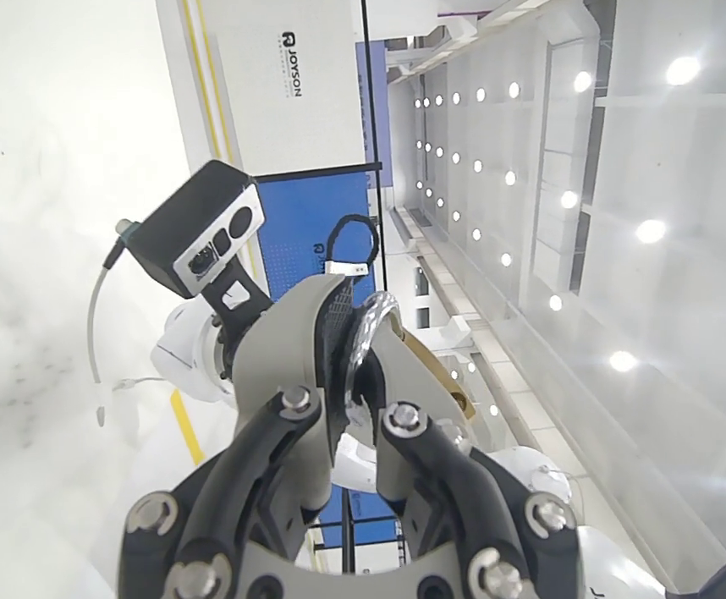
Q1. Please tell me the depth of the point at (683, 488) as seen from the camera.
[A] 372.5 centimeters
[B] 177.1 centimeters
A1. [A] 372.5 centimeters

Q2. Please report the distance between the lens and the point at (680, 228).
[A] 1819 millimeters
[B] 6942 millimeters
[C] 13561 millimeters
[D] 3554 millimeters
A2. [D] 3554 millimeters

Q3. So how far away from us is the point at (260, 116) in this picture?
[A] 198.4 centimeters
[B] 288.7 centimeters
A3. [B] 288.7 centimeters

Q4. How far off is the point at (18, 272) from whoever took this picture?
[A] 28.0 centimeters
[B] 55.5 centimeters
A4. [A] 28.0 centimeters

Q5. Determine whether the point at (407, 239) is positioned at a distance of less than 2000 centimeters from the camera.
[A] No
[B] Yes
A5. [B] Yes

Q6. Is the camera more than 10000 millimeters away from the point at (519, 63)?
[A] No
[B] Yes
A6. [A] No

